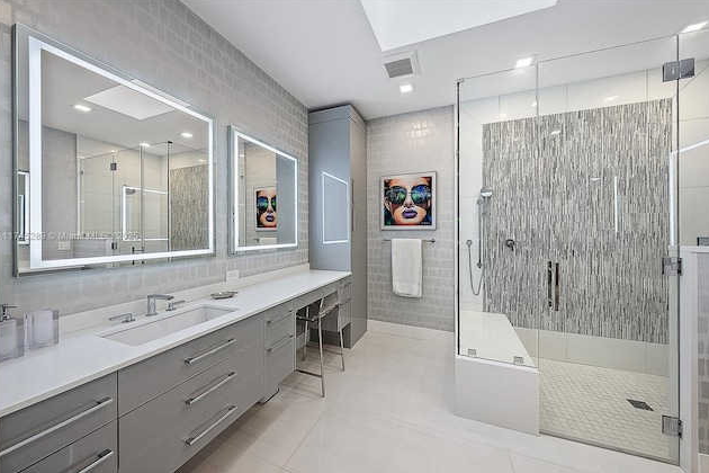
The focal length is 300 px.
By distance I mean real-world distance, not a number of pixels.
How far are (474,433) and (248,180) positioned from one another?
242 centimetres

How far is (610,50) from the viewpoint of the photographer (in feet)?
7.06

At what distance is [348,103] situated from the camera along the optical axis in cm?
327

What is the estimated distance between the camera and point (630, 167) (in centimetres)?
206

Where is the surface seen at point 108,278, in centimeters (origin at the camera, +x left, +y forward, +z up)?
(125, 153, -21)

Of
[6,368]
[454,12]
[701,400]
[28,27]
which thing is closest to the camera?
[6,368]

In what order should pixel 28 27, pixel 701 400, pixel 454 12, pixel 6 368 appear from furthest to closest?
pixel 454 12
pixel 701 400
pixel 28 27
pixel 6 368

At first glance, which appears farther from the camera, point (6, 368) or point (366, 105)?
point (366, 105)

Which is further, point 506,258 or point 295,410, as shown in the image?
point 506,258

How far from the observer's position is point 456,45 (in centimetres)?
230

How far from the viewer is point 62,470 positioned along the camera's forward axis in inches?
37.4

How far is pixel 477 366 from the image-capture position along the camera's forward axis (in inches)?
81.8

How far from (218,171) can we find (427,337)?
9.08 ft

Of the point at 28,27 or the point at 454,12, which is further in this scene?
the point at 454,12

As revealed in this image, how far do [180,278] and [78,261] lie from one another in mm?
554

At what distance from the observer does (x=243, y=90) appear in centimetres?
241

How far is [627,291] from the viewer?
2147 mm

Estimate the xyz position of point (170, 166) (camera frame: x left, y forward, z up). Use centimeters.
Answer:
(115, 188, 44)

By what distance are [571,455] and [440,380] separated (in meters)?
0.98

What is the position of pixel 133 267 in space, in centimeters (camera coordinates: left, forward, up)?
(121, 164, -17)

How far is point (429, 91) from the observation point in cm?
305

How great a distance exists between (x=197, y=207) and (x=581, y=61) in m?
3.02

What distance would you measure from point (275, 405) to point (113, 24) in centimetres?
248
